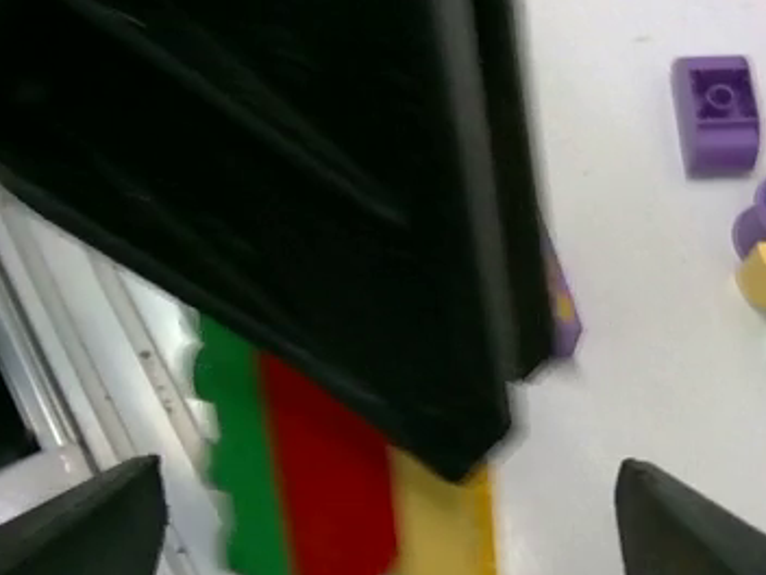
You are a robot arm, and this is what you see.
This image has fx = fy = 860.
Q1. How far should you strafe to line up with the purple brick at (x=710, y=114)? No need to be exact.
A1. Right 14 cm.

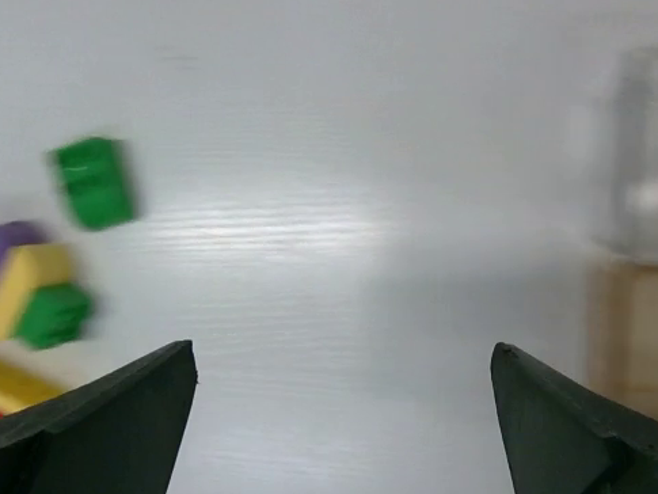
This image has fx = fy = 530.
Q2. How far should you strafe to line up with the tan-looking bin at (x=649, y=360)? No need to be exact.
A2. Right 15 cm.

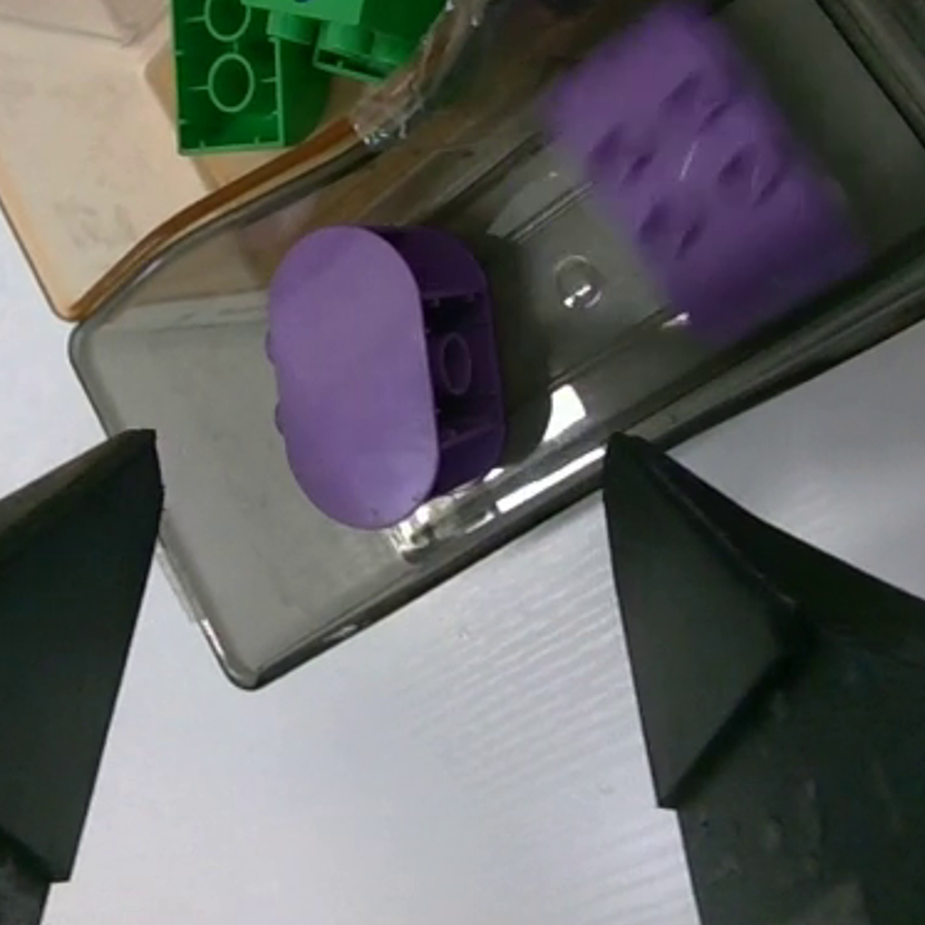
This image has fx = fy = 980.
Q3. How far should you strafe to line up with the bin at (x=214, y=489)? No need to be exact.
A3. Left 4 cm.

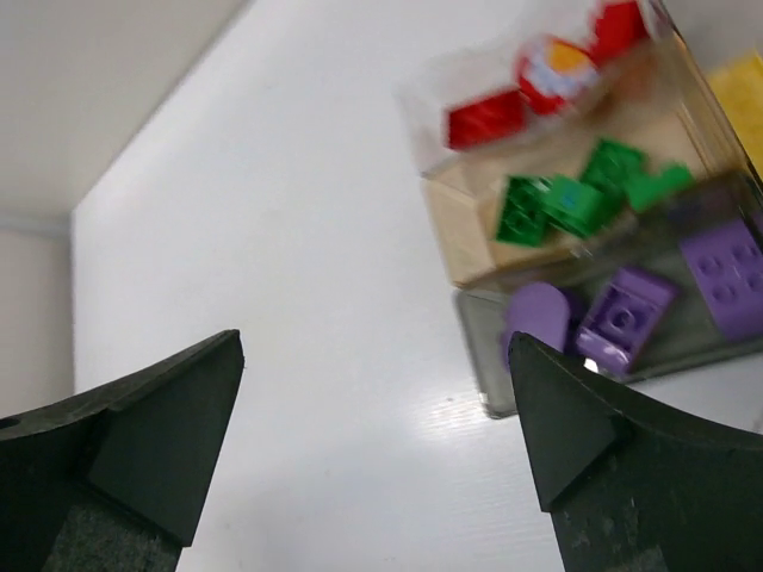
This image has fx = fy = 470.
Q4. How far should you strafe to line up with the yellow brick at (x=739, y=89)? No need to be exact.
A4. Right 19 cm.

